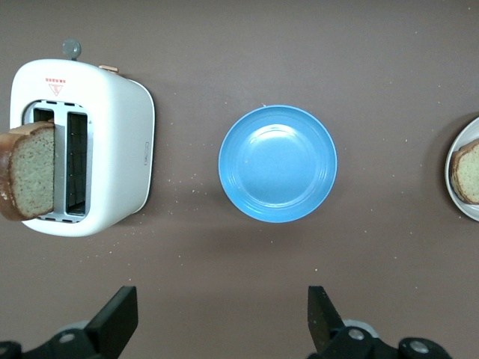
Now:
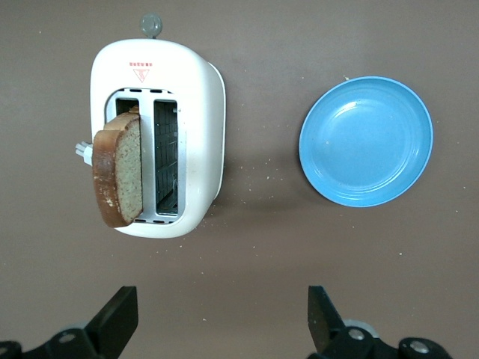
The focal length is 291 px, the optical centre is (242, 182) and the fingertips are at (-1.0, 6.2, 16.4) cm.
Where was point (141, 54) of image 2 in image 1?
[56, 72]
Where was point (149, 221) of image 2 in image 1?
[58, 219]
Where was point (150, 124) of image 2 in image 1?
[63, 132]
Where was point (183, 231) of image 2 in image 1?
[89, 230]
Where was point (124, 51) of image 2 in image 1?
[41, 69]
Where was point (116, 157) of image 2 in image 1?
[13, 157]
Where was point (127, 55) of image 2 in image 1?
[44, 72]
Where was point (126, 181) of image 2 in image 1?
[29, 179]
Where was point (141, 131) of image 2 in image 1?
[55, 138]
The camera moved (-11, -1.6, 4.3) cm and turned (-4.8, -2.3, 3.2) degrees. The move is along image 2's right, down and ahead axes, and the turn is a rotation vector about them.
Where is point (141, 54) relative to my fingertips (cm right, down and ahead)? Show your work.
In image 1: (56, 72)
Lens distortion: small
Corrected for the turn = (56, 72) rotated by (4.8, 2.3, -3.2) degrees = (60, 57)
Parallax in x = 60 - 141 = -81 px
Pixels from centre = 60 - 242 = -182 px
Depth = (focal length × move right - pixels from centre × move ahead) / parallax = (291 × (-11) - (-182) × 4.3) / (-81) = (-3201 - (-782.6)) / (-81) = -2418.4 / (-81) = 29.9 cm
Right of the camera ≈ -10.5 cm
Down from the camera ≈ -13.4 cm
Offset = (right, down, depth) - fingertips = (-10.5, -13.4, 29.9) - (-1.0, 6.2, 16.4) = (-9.5, -19.6, 13.5) cm
Would the fingertips close on that exact spot? no
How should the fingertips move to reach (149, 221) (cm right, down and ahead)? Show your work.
In image 1: (58, 219)
Lens distortion: small
Corrected for the turn = (58, 219) rotated by (4.8, 2.3, -3.2) degrees = (77, 203)
Parallax in x = 77 - 149 = -72 px
Pixels from centre = 77 - 242 = -165 px
Depth = (focal length × move right - pixels from centre × move ahead) / parallax = (291 × (-11) - (-165) × 4.3) / (-72) = (-3201 - (-709.5)) / (-72) = -2491.5 / (-72) = 34.6 cm
Right of the camera = (x - centre x) × depth / focal length = (149 - 242) × 34.6 / 291 = -11.1 cm
Down from the camera = (y - centre y) × depth / focal length = (221 - 182) × 34.6 / 291 = 4.6 cm
Offset = (right, down, depth) - fingertips = (-11.1, 4.6, 34.6) - (-1.0, 6.2, 16.4) = (-10.1, -1.6, 18.2) cm
Would the fingertips close on that exact spot? no
